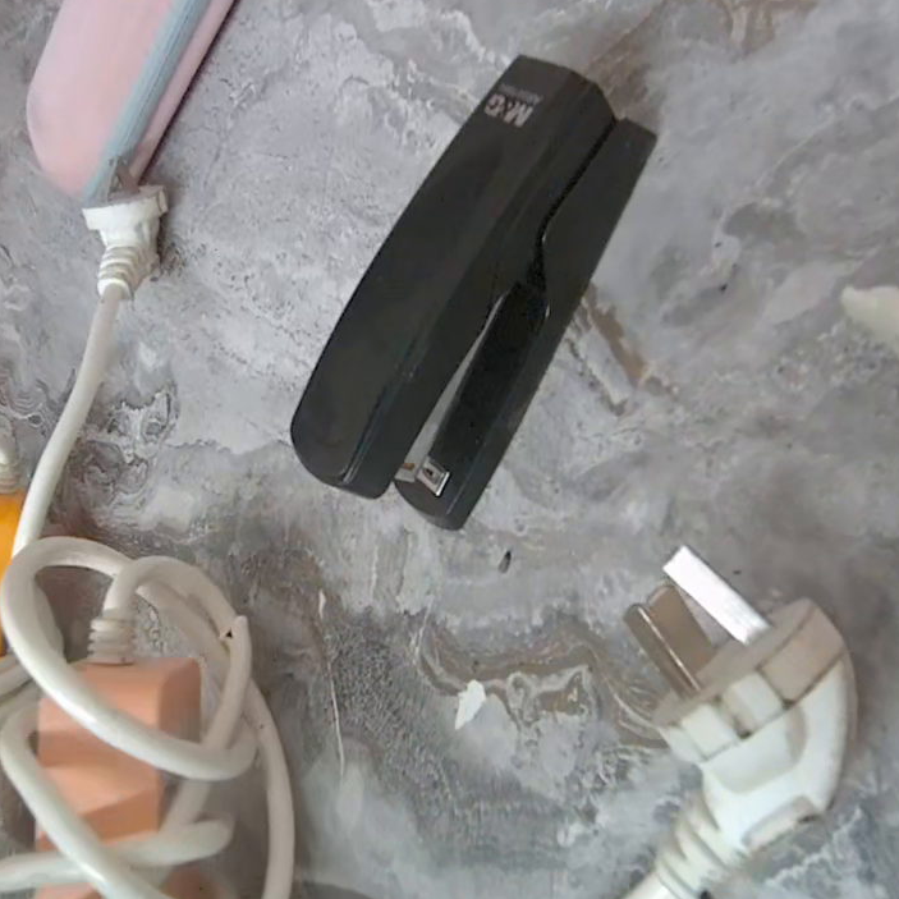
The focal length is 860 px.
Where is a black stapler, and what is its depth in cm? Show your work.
Position in the image: (475, 283)
Edge pixels: (383, 243), (562, 335)
Size in pixels = √((562 - 383)² + (335 - 243)²) = 201 px
Actual size ≈ 4.6 cm
Depth = focal length · actual size / size in pixels = 860 · 4.6 / 201 = 19.7 cm
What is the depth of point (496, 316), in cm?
21.0
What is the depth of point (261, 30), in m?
0.324
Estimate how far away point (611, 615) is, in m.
0.193
